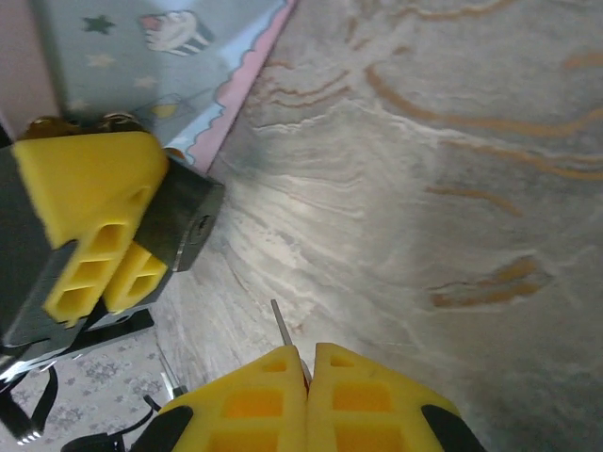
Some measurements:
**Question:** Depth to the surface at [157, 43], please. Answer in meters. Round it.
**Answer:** 0.10 m

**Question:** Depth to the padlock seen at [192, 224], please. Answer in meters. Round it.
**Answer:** 0.11 m

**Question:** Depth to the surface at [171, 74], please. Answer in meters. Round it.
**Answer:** 0.11 m

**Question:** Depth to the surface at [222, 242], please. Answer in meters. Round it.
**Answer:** 0.20 m

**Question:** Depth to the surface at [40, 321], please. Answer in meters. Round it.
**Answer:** 0.11 m

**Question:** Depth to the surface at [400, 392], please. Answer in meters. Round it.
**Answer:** 0.07 m

